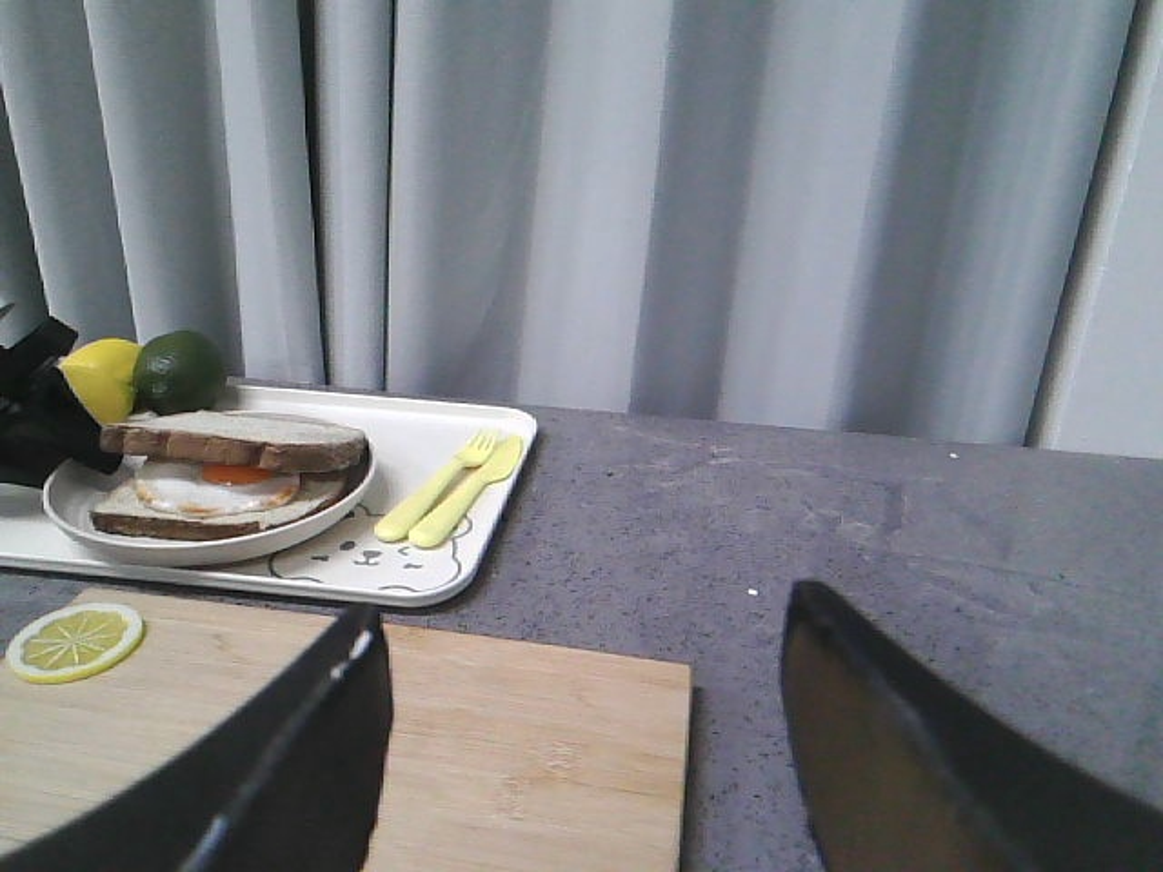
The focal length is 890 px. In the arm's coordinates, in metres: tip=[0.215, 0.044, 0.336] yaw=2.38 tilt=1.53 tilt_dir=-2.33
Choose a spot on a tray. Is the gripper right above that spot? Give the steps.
Tray: at (346, 564)
Spot straight below the gripper: below the image
Error right in the image ~ -0.145 m
Error up in the image ~ 0.363 m
Image right, in the arm's axes = (cos(yaw), sin(yaw)) = (cos(2.38), sin(2.38)) = (-0.724, 0.690)
Image up, in the arm's axes = (-sin(yaw), cos(yaw)) = (-0.690, -0.724)
Move = error right * image right + error up * image up = -0.145 * (-0.724, 0.690) + 0.363 * (-0.690, -0.724) = (-0.145, -0.363) m
New position = tip + move = (0.215, 0.044) + (-0.145, -0.363) = (0.070, -0.319) m
Length of the move = sqrt((-0.145)**2 + (-0.363)**2) = 0.391 m
Lined up (within 0.02 m)? 0.391 >= 0.02, so no
